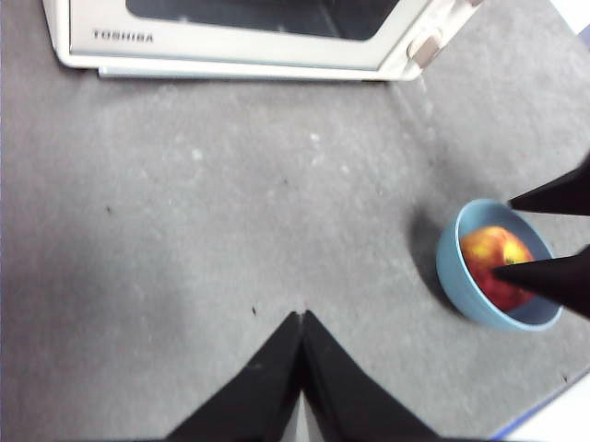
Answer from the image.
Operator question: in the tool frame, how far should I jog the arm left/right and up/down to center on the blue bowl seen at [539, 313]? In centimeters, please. right by 20.5 cm and down by 13.2 cm
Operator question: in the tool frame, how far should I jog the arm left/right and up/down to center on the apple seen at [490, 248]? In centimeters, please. right by 15.9 cm and down by 7.5 cm
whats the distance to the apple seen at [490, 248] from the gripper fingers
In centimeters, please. 28.3 cm
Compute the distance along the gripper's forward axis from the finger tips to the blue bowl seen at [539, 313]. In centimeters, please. 20.9 cm
